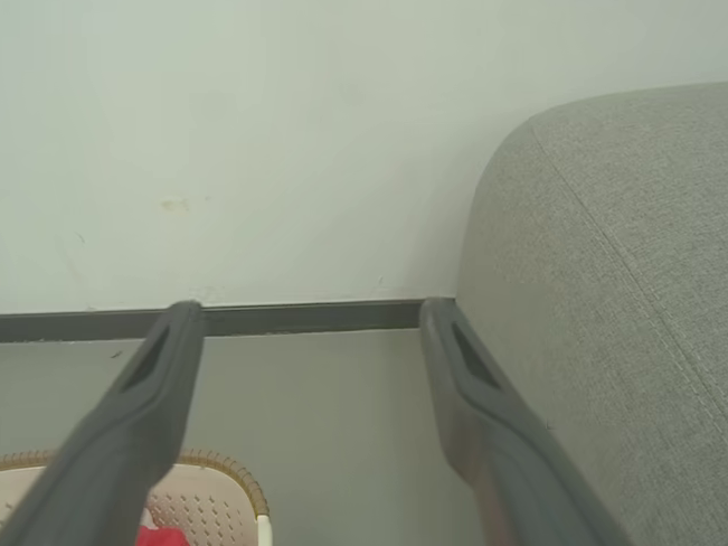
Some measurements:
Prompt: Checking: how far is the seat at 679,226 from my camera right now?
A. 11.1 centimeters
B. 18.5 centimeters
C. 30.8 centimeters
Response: C. 30.8 centimeters

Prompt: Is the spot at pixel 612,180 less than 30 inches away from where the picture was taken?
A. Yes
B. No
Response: A. Yes

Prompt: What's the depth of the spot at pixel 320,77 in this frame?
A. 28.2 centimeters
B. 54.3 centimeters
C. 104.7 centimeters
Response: B. 54.3 centimeters

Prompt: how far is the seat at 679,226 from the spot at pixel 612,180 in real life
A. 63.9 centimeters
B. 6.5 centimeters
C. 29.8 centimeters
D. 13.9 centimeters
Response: B. 6.5 centimeters

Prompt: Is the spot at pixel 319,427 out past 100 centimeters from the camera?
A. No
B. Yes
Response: A. No

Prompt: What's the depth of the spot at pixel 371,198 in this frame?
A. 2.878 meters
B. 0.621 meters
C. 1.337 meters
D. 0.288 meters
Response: B. 0.621 meters

